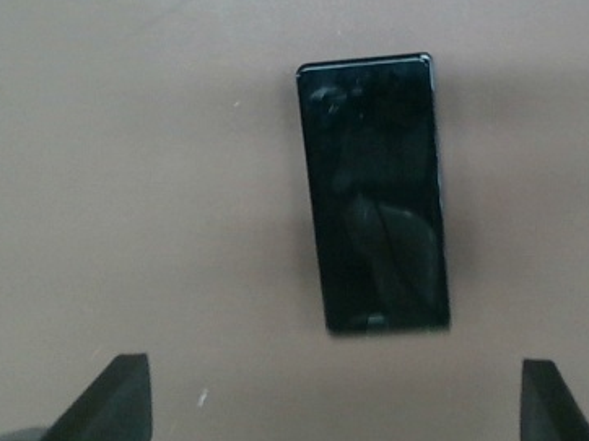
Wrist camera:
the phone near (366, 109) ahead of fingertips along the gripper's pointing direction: 0.175 m.
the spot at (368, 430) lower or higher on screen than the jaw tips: Lower.
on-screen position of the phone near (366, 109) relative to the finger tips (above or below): Above.
